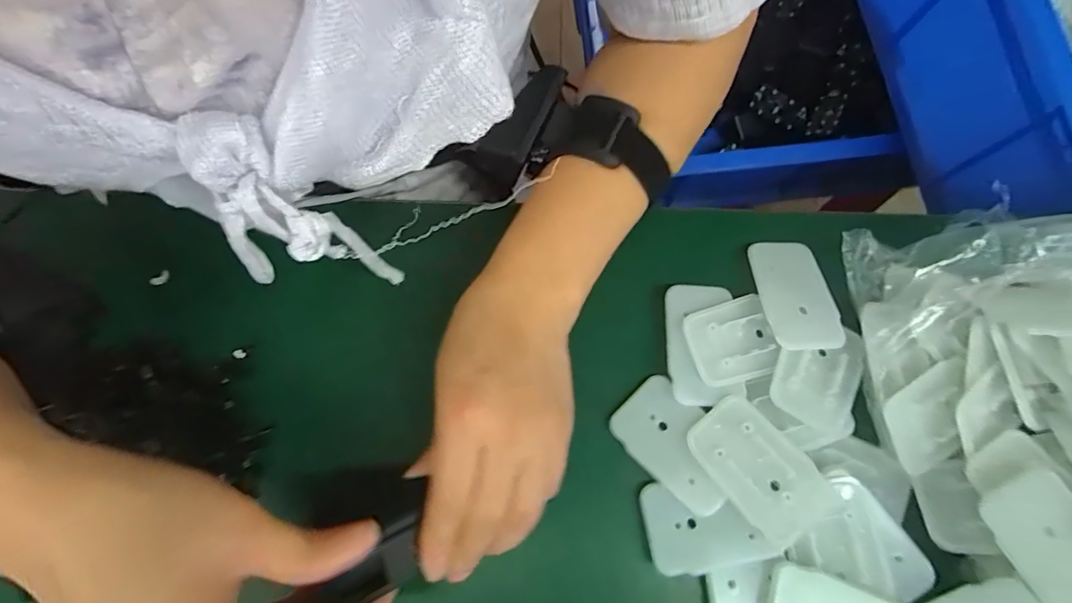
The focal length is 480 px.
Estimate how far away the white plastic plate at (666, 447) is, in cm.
25.7
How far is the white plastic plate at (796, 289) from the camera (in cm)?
27.6
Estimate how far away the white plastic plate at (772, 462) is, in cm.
24.5
